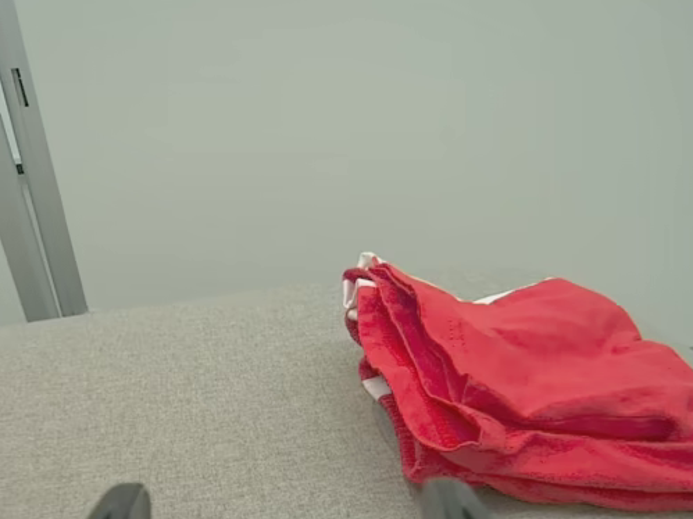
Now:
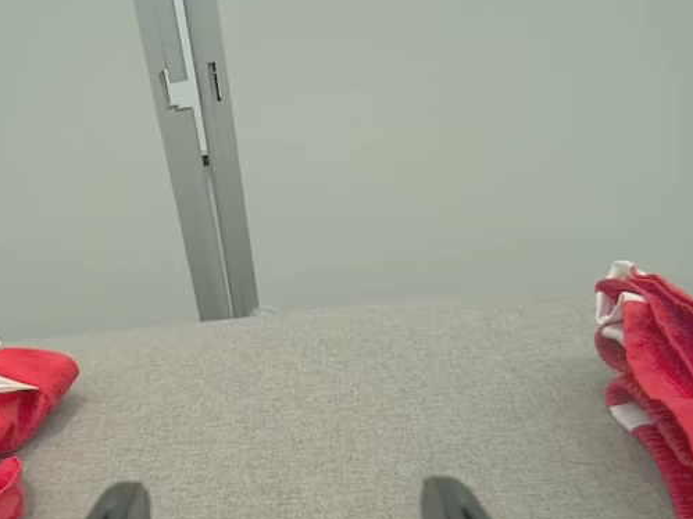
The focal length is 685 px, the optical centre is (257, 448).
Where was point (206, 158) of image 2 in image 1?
[19, 167]
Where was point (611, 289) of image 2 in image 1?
[352, 277]
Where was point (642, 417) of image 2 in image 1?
[384, 387]
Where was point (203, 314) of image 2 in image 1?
[28, 316]
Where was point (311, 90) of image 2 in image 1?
[119, 97]
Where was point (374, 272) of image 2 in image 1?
[197, 273]
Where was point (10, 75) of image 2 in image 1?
out of view
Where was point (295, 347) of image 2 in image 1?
[93, 343]
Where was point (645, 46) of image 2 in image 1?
[422, 60]
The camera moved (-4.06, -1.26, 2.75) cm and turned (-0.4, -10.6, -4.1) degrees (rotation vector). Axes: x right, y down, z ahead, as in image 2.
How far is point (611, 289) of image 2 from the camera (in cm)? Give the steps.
In image 1: (352, 277)
Lens distortion: small
With the camera's turn undone = (352, 277) rotated by (0.4, 10.6, 4.1) degrees = (499, 276)
Shift in x = 499 - 611 = -112 px
Pixels from centre = 499 - 257 = 242 px
Depth = (focal length × move right - pixels from centre × move ahead) / shift = (685 × (-4.06) - 242 × 2.75) / (-112) = (-2781.1 - 665.5) / (-112) = -3446.6 / (-112) = 30.8 cm
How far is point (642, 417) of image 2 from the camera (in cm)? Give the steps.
In image 1: (384, 387)
Lens distortion: small
With the camera's turn undone = (384, 387) rotated by (0.4, 10.6, 4.1) degrees = (526, 393)
Shift in x = 526 - 642 = -116 px
Pixels from centre = 526 - 257 = 269 px
Depth = (focal length × move right - pixels from centre × move ahead) / shift = (685 × (-4.06) - 269 × 2.75) / (-116) = (-2781.1 - 739.75) / (-116) = -3520.85 / (-116) = 30.4 cm
